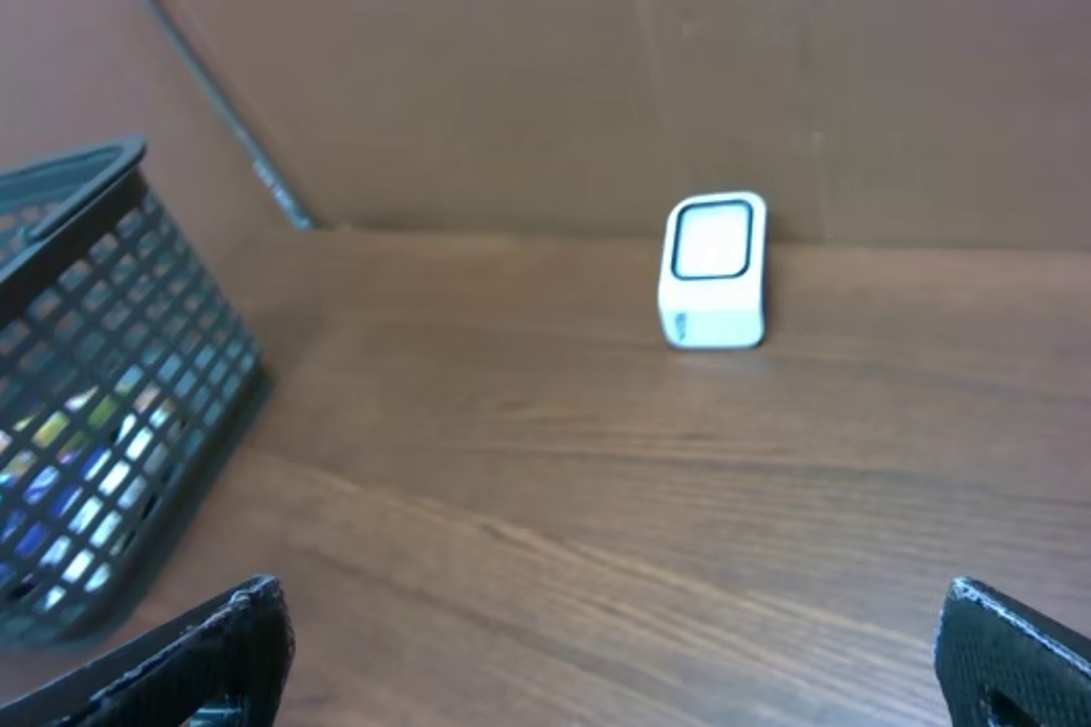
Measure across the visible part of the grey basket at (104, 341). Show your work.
True size ≈ 42.7 cm
Edges: (107, 147), (107, 610)
Size in pixels = 610 − 147 = 463 px
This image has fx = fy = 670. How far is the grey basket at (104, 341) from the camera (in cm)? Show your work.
Distance = focal length × true size / size in pixels = 670 × 42.7 / 463 = 61.8 cm
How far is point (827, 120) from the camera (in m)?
0.587
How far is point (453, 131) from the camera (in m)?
0.794
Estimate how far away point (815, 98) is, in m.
0.576
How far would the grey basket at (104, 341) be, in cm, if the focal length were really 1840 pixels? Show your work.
Distance = focal length × true size / size in pixels = 1840 × 42.7 / 463 = 169.7 cm
